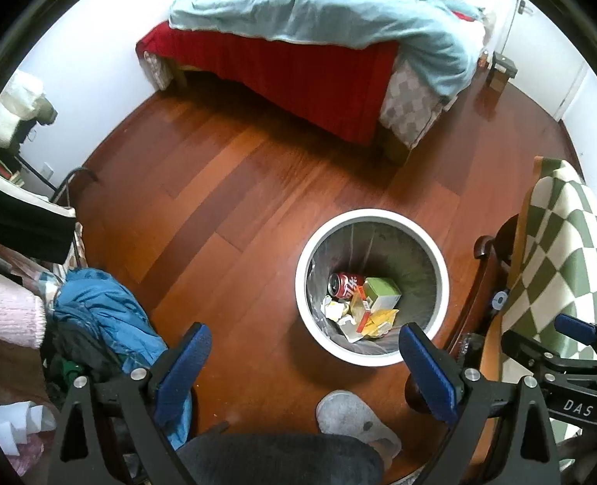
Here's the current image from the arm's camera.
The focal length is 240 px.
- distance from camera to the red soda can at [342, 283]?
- 50.8 cm
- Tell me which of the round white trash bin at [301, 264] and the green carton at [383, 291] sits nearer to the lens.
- the round white trash bin
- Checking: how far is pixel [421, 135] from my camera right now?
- 52.4 cm
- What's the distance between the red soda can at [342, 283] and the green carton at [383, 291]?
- 9.2 cm
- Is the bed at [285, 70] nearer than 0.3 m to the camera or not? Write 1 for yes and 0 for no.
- 0
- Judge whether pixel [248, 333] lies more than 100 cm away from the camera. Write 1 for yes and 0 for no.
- 0
